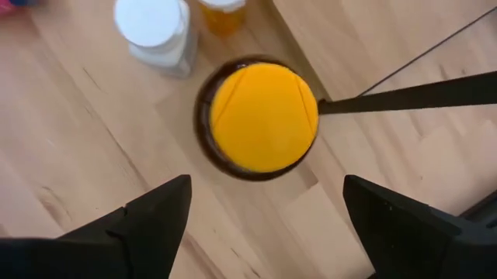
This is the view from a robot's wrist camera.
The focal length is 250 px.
Input: Operator check: the white medicine bottle at x=152, y=20 left or right of TCP? Answer in JSON.
Output: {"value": "left"}
Input: Operator question: how far should I jog the arm left/right and up/down to center on the yellow cap at x=262, y=107, in meters? No need to be exact. Answer in JSON. Use signs: + is right and up.
Output: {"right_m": 0.00, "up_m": 0.03}
Input: In the eye-in-hand camera, how far vertically is the white medicine bottle at x=152, y=20 from the gripper's approach line, in meters? No need to be exact. Answer in JSON. Count up as positive.
Output: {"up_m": 0.07}
